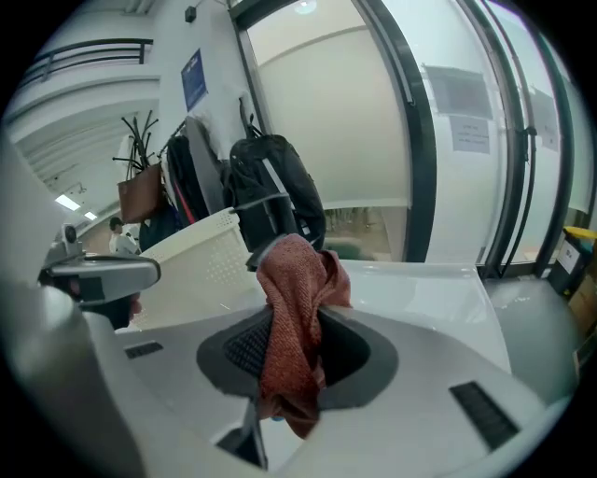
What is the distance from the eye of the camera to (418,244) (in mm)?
816

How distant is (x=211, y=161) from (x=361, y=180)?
34.34 inches

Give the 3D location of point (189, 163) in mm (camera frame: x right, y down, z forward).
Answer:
(-520, -348, 533)

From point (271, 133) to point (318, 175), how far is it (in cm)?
49.5

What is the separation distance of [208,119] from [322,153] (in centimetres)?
72.5

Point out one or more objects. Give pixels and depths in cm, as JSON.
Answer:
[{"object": "red towel", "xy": [294, 300], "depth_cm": 9.7}]

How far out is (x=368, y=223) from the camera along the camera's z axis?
105.3 centimetres

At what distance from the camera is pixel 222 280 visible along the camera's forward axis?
244mm

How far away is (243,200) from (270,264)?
1.397 ft

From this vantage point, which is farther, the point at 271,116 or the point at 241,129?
the point at 271,116

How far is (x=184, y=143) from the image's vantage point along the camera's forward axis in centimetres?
50.6

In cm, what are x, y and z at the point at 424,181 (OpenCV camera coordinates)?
(74.9, -32.3, 63.2)

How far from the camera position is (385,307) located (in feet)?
0.612

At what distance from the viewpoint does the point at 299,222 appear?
1.867 ft

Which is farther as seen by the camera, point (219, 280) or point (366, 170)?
point (366, 170)

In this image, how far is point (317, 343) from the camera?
3.43 inches

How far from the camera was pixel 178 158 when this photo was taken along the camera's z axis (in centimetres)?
53.0
